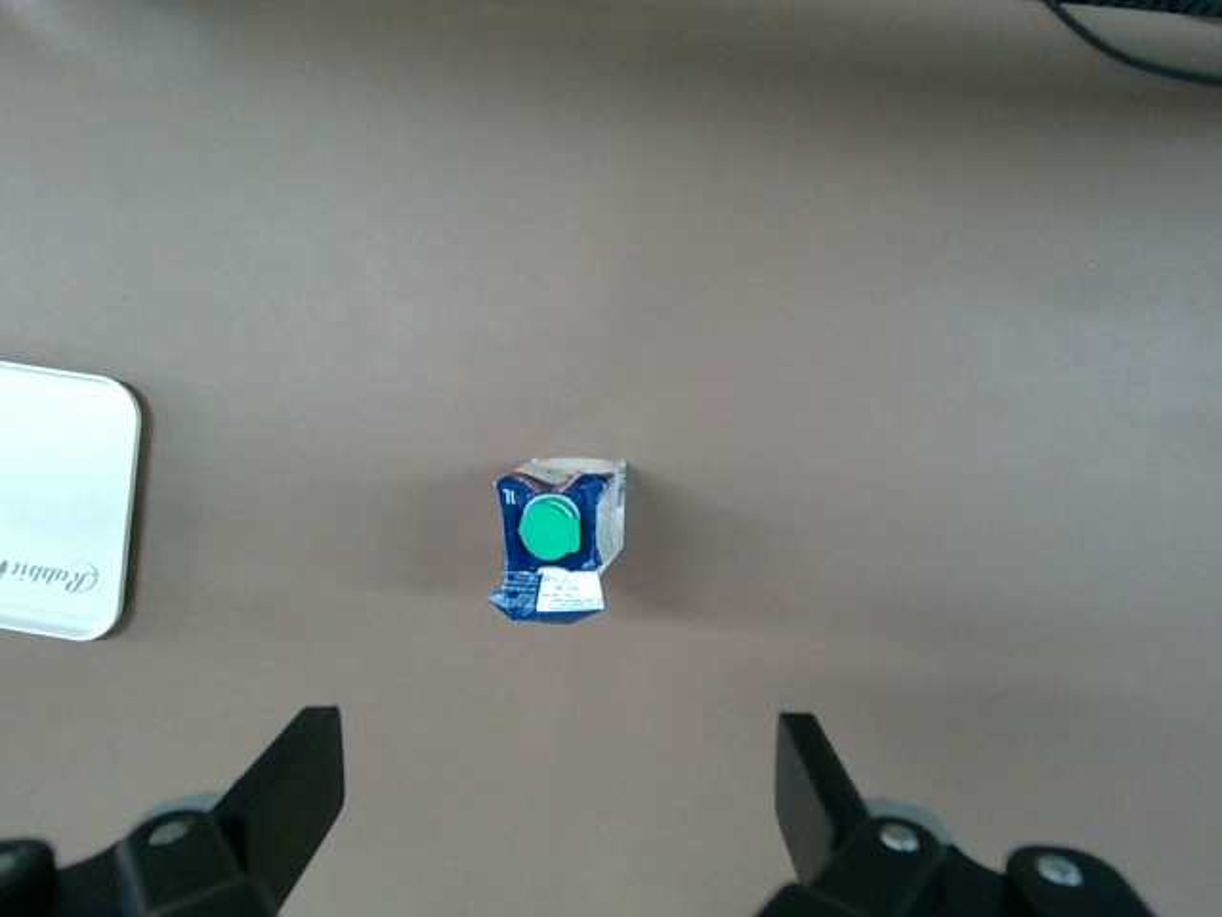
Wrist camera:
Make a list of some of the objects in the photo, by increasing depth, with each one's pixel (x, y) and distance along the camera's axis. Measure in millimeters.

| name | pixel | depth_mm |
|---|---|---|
| blue milk carton | [564, 518] | 369 |
| white plastic box | [69, 442] | 601 |

